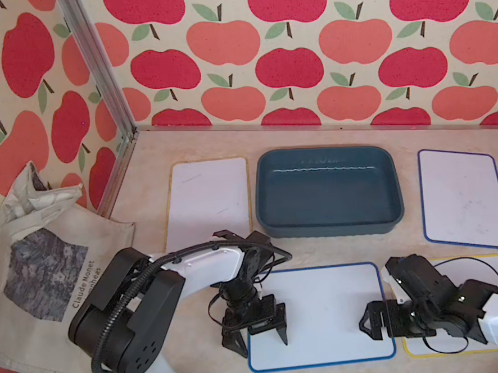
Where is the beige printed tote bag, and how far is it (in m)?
(44, 257), 0.822 m
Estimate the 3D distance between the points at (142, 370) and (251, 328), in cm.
30.8
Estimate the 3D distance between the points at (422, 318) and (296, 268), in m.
0.34
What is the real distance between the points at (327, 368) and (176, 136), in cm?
76.9
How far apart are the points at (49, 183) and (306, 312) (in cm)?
62.7
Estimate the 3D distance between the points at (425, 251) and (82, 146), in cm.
88.7
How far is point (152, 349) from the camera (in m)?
0.47
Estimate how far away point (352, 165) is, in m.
1.13
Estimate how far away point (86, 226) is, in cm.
94.1
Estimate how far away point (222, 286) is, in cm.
73.6
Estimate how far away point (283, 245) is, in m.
0.98
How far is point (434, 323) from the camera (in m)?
0.68
